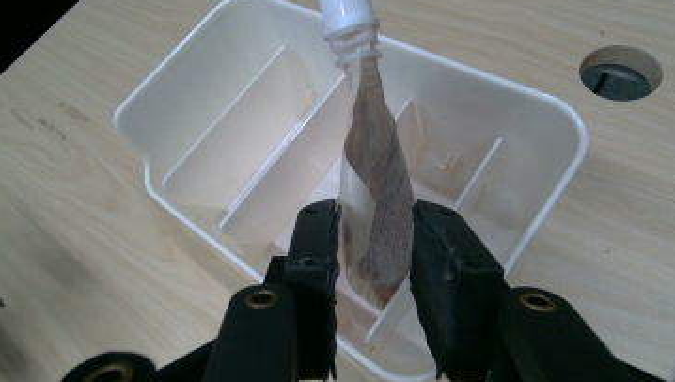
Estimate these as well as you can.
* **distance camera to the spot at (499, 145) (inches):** 8.4
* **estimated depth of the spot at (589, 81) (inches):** 11.9
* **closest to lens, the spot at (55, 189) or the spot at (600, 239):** spot at (600, 239)
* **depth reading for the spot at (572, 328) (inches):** 2.4
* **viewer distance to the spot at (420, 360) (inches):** 8.7
